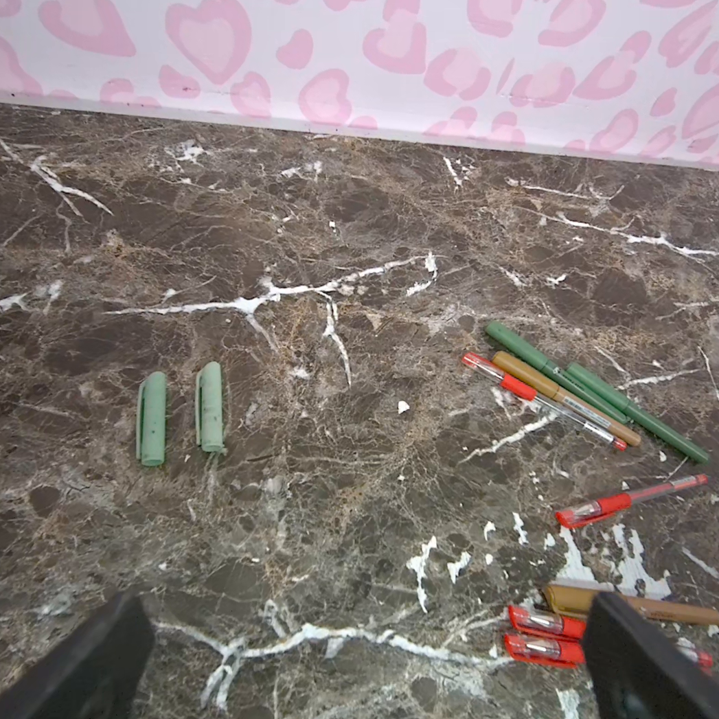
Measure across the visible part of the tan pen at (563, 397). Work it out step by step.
Actual size ≈ 14.0 cm
Endpoints: (494, 354), (639, 444)
Apparent size = √((639 − 494)² + (444 − 354)²) = 171 px
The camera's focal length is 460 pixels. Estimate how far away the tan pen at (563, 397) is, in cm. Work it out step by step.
Distance = focal length × actual size / apparent size = 460 × 14.0 / 171 = 37.7 cm
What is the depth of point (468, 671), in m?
0.285
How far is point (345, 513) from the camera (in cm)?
31.0
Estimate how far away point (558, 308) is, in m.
0.444
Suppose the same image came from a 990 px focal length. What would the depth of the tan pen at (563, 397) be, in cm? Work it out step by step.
Distance = focal length × actual size / apparent size = 990 × 14.0 / 171 = 81.1 cm
